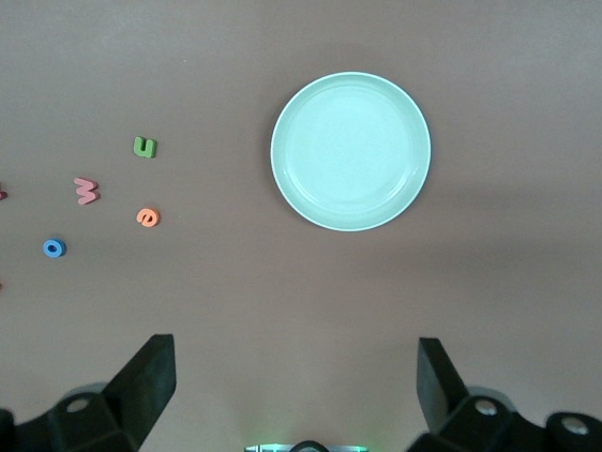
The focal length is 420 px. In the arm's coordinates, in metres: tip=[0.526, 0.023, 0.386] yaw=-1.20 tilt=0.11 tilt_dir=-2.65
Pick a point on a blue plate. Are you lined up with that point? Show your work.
Blue plate: at (349, 152)
Where the gripper would land: (312, 177)
Gap right in the picture ≈ 0.049 m
Gap up in the picture ≈ 0.031 m
Picture right, in the arm's axes = (cos(yaw), sin(yaw)) = (cos(-1.20), sin(-1.20)) = (0.362, -0.932)
Picture up, in the arm's axes = (-sin(yaw), cos(yaw)) = (0.932, 0.362)
Move = gap right × picture right + gap up × picture up = 0.049 × (0.362, -0.932) + 0.031 × (0.932, 0.362) = (0.047, -0.034) m
Goal = tip + move = (0.526, 0.023) + (0.047, -0.034) = (0.573, -0.011) m
Distance to move = √(0.047² + (-0.034)²) = 0.058 m
Lined up (within 0.02 m)? 0.058 ≥ 0.02, so no
